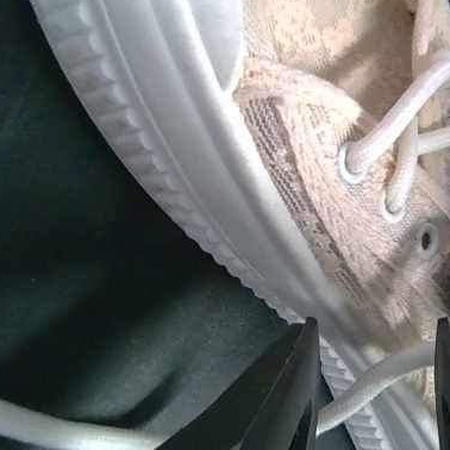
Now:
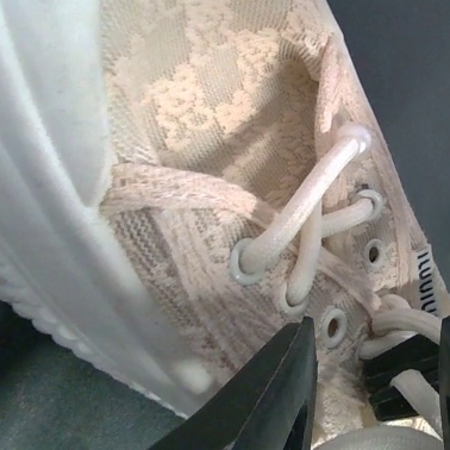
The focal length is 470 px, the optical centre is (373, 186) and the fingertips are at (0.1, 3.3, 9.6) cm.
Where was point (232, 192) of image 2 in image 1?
[340, 96]
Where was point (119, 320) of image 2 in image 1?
[242, 198]
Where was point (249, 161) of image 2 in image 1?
[350, 84]
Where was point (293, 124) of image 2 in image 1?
[390, 55]
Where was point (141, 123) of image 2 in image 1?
[265, 26]
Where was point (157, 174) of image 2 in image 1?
[279, 69]
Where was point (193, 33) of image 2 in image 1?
out of view
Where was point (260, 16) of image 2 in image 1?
out of view
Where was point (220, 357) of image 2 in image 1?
[328, 243]
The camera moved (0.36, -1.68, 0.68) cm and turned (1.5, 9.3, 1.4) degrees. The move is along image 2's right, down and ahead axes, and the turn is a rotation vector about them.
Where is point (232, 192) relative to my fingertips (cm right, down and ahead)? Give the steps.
In image 1: (340, 96)
Lens distortion: small
With the camera's turn undone = (340, 96) rotated by (-1.5, -9.3, -1.4) degrees = (260, 108)
Parallax in y = 108 - 192 = -84 px
Pixels from centre = 108 - 186 = -78 px
Depth = (focal length * move down - pixels from centre * move ahead) / parallax = (470 * (-1.68) - (-78) * 0.68) / (-84) = (-789.6 - (-53.04)) / (-84) = -736.56 / (-84) = 8.8 cm
Right of the camera = (x - centre x) * depth / focal length = (232 - 373) * 8.8 / 470 = -2.6 cm
Down from the camera = (y - centre y) * depth / focal length = (192 - 186) * 8.8 / 470 = 0.1 cm
Offset = (right, down, depth) - fingertips = (-2.6, 0.1, 8.8) - (0.1, 3.3, 9.6) = (-2.7, -3.2, -0.8) cm
Between the fingers? no
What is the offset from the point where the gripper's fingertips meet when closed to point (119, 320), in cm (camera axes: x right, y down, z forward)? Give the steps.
In image 1: (242, 198)
Lens distortion: small
With the camera's turn undone = (242, 198) rotated by (-1.5, -9.3, -1.4) degrees = (155, 216)
Parallax in y = 216 - 320 = -104 px
Pixels from centre = 216 - 186 = 30 px
Depth = (focal length * move down - pixels from centre * move ahead) / parallax = (470 * (-1.68) - 30 * 0.68) / (-104) = (-789.6 - 20.4) / (-104) = -810 / (-104) = 7.8 cm
Right of the camera = (x - centre x) * depth / focal length = (119 - 373) * 7.8 / 470 = -4.2 cm
Down from the camera = (y - centre y) * depth / focal length = (320 - 186) * 7.8 / 470 = 2.2 cm
Offset = (right, down, depth) - fingertips = (-4.2, 2.2, 7.8) - (0.1, 3.3, 9.6) = (-4.3, -1.1, -1.8) cm
Between the fingers? maybe
